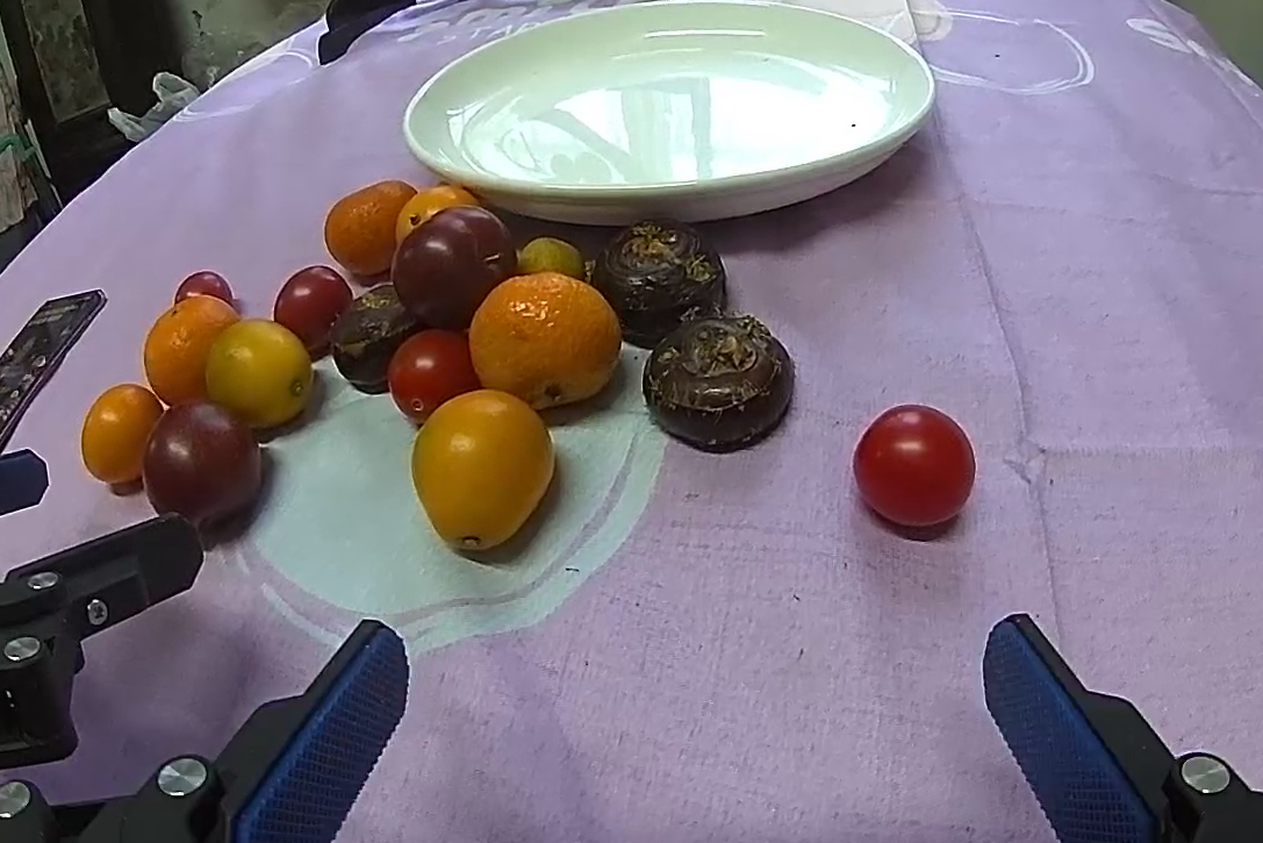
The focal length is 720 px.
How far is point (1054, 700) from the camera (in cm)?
8.5
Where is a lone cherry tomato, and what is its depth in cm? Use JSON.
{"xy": [913, 465], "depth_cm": 16.4}
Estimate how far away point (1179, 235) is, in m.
0.251
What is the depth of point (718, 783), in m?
0.137
